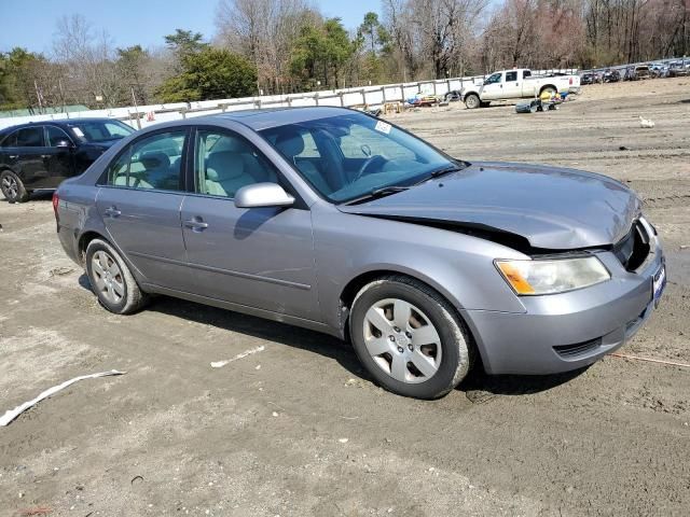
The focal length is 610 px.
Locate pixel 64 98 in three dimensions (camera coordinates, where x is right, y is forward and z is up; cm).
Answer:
(-2602, 5666, 1483)

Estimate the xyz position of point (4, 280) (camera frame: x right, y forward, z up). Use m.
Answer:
(-3.90, 7.01, -0.25)

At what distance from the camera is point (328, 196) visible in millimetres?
3695

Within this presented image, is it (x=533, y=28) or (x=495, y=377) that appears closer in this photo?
(x=495, y=377)

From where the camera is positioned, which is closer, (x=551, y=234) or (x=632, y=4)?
(x=551, y=234)

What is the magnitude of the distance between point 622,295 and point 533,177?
3.78 feet

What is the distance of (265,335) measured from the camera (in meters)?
4.60

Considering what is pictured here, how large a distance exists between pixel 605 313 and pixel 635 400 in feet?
2.02

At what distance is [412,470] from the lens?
285cm

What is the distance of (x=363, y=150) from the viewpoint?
4281mm

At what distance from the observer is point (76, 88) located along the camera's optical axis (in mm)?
57094

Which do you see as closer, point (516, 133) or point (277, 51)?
point (516, 133)

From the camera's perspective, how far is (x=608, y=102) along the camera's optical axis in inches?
1041

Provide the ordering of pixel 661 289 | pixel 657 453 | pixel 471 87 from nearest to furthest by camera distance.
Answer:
pixel 657 453, pixel 661 289, pixel 471 87

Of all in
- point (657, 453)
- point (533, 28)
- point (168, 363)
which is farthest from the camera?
point (533, 28)

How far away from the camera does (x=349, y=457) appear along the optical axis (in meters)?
3.00

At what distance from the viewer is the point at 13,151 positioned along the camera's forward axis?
12453mm

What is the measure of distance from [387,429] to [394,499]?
1.78ft

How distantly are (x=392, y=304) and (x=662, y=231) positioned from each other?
14.0ft

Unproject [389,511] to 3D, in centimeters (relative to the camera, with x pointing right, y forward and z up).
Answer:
(19, 260, -108)

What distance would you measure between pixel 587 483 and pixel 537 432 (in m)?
0.42

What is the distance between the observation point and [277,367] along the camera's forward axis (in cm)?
404

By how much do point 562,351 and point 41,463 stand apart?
275 centimetres
